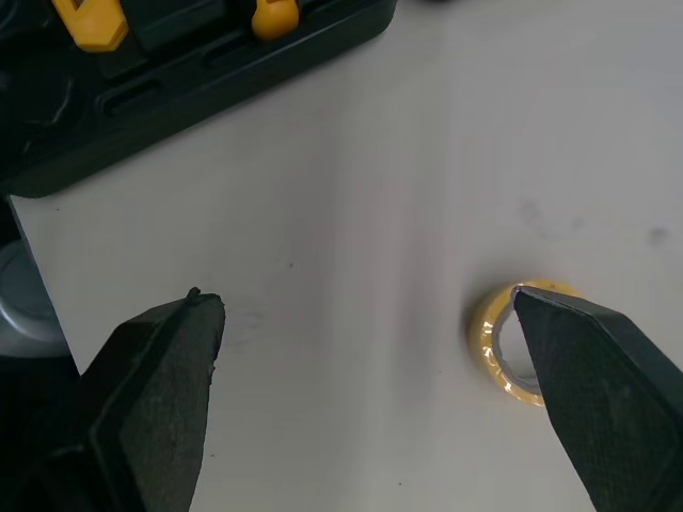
Q: Of the spot at (45,37) and the spot at (171,483), which is a longer way from the camera? Use a full sentence.
A: Between the spot at (45,37) and the spot at (171,483), the object deeper in the scene is the spot at (45,37).
Q: Compute the depth of the spot at (175,329) in camera coordinates. Use a full sentence.
A: From where the picture was taken, the spot at (175,329) is about 0.072 metres away.
Q: Along the viewing direction, how far away is the spot at (176,152)? Use a full sentence.
A: Looking through the camera, the spot at (176,152) is about 0.184 metres away.
